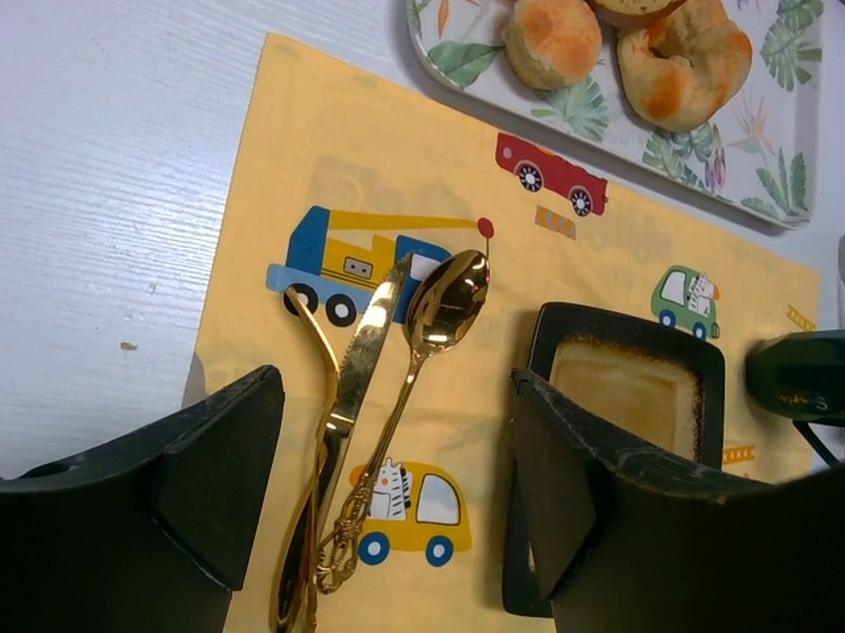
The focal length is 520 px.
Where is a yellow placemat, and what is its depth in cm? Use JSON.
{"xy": [336, 141], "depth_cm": 29.2}
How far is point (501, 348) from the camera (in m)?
0.34
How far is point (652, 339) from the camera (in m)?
0.37
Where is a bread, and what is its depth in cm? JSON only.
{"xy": [684, 65], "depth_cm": 38.1}
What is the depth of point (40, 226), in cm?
22.7
